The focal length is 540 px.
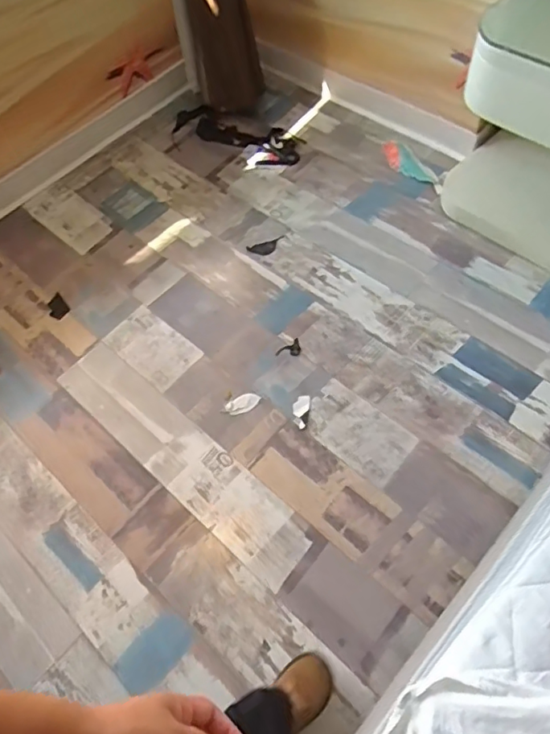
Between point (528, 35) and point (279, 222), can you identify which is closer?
point (528, 35)

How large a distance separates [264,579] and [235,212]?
1.08m

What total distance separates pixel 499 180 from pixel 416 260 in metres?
0.30

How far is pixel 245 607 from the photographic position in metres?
1.13

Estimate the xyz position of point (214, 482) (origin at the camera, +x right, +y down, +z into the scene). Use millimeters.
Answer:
(-144, 273, 1266)

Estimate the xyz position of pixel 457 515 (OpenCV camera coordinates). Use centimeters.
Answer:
(39.8, 32.3, 116.4)

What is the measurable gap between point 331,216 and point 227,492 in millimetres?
887

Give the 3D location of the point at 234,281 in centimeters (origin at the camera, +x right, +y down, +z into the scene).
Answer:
(-11.7, -24.8, 154.9)

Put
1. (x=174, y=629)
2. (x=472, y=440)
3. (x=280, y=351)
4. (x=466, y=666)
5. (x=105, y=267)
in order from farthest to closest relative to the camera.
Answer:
(x=105, y=267)
(x=280, y=351)
(x=472, y=440)
(x=174, y=629)
(x=466, y=666)

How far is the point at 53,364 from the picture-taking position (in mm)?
1431

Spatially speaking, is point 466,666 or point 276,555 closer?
point 466,666

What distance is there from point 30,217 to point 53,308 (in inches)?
13.77

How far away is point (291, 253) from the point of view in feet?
5.18

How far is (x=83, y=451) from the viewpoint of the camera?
1.31 meters

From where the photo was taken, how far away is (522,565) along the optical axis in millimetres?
706

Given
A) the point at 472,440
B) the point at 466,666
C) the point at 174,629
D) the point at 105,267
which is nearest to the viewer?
the point at 466,666

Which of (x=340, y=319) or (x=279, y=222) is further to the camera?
(x=279, y=222)

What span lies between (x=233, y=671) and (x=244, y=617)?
0.326ft

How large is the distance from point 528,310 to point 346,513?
710 millimetres

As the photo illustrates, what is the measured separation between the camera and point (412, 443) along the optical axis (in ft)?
4.13

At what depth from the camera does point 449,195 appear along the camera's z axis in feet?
5.12

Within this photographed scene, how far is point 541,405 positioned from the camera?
1255 mm

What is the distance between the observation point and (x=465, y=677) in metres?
0.63
